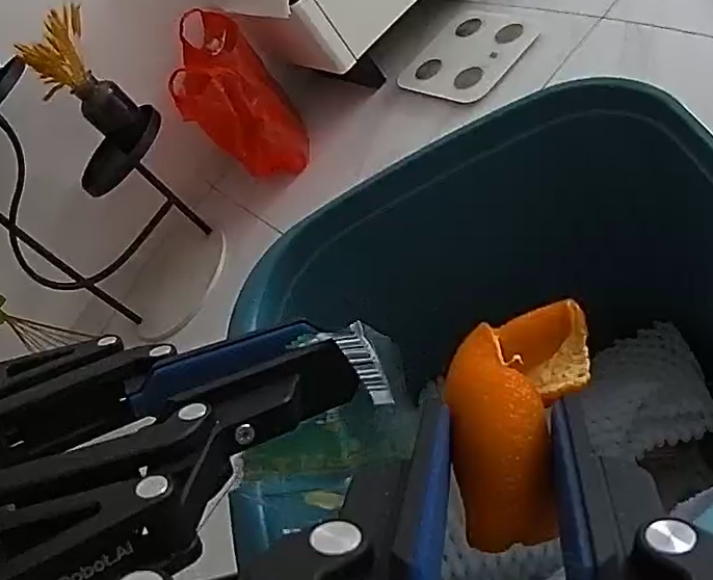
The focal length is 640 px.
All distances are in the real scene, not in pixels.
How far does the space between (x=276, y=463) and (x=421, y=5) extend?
1677 mm

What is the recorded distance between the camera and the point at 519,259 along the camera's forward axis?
26.8cm

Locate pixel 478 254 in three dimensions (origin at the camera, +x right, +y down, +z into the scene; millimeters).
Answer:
(51, -15, 266)

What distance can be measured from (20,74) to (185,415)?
4.050 ft

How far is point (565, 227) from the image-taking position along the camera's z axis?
0.839ft

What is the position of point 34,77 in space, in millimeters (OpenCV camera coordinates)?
(-775, -470, 1298)

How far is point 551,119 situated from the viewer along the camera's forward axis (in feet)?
0.736

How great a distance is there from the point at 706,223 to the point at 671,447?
9.1 centimetres

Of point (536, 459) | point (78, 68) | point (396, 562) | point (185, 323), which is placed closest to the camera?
point (396, 562)

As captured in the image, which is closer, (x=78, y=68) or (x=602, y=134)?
(x=602, y=134)

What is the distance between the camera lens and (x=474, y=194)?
24.7 cm

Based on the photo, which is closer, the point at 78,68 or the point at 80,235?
the point at 78,68

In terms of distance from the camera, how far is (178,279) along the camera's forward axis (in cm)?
152.4

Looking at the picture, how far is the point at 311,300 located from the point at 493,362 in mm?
151

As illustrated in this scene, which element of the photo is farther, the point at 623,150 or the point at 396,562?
the point at 623,150

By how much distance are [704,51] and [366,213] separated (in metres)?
1.097

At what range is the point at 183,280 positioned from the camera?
4.951 feet

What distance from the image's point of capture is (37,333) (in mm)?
1547

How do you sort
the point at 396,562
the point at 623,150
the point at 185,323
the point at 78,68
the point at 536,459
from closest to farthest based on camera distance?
the point at 396,562 → the point at 536,459 → the point at 623,150 → the point at 78,68 → the point at 185,323

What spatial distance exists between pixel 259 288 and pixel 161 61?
139.3cm

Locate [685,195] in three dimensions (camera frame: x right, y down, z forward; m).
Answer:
(0.115, -0.033, 0.202)

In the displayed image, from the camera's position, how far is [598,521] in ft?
0.253

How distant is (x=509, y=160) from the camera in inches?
9.32
